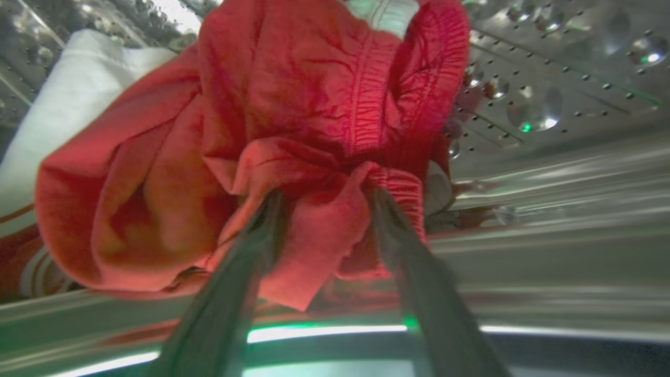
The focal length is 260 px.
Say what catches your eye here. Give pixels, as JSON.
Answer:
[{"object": "clothes", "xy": [293, 99]}]

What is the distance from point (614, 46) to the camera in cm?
21.0
